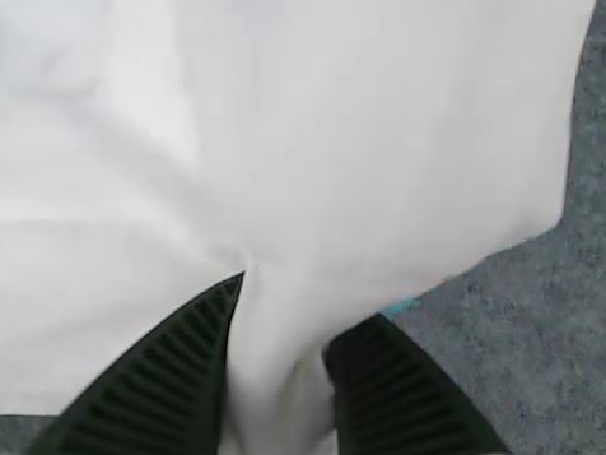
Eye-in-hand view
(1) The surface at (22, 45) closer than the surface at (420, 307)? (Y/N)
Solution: Y
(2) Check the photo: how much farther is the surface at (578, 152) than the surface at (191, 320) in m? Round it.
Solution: 0.19
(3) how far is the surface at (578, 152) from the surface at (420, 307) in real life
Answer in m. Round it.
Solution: 0.12
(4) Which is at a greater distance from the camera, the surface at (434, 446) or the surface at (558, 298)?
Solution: surface at (558, 298)
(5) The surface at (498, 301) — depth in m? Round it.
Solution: 0.30
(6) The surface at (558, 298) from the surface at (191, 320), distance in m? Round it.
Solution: 0.25
